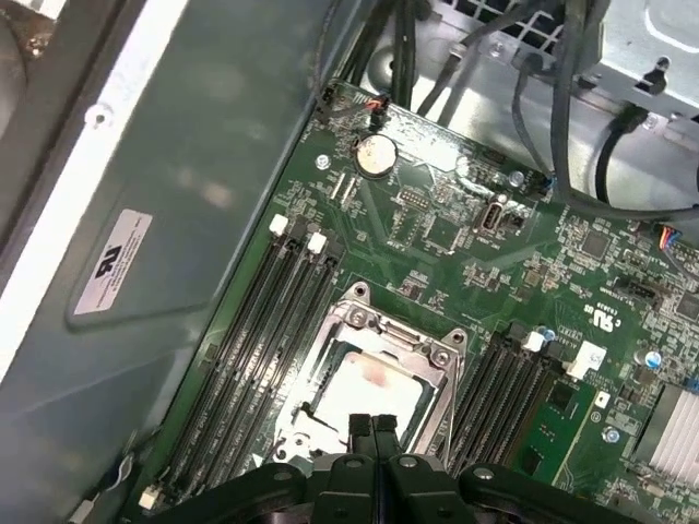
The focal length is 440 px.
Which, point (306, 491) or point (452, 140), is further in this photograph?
point (452, 140)

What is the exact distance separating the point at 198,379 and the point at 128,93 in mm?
175

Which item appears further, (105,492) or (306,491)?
(105,492)

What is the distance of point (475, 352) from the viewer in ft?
0.732

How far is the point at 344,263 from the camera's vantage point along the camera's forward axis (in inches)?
8.86

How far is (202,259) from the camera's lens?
18.0cm

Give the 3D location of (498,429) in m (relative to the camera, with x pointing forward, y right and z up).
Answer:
(0.219, 0.077, -0.083)

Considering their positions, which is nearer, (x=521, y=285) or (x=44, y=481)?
(x=44, y=481)

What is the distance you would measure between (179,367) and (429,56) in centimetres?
21.6

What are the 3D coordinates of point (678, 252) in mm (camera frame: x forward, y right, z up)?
(223, 173, 7)

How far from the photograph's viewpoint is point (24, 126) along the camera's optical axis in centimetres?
7.6

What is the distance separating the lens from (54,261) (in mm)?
77

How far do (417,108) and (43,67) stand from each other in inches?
7.76

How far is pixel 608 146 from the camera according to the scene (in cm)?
22.9

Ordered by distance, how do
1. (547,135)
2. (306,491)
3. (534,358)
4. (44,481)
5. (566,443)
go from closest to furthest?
(306,491) < (44,481) < (566,443) < (534,358) < (547,135)

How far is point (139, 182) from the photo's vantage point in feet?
0.357

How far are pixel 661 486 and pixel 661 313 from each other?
0.289 feet

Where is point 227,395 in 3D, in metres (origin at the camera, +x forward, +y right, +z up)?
(0.223, -0.061, -0.066)

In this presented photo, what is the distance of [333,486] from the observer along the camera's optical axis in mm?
99

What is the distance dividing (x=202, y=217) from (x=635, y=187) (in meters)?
0.227

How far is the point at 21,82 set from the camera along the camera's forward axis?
0.237 meters

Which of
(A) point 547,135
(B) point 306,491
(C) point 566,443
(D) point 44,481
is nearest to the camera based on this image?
(B) point 306,491

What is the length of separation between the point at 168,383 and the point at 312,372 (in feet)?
0.241
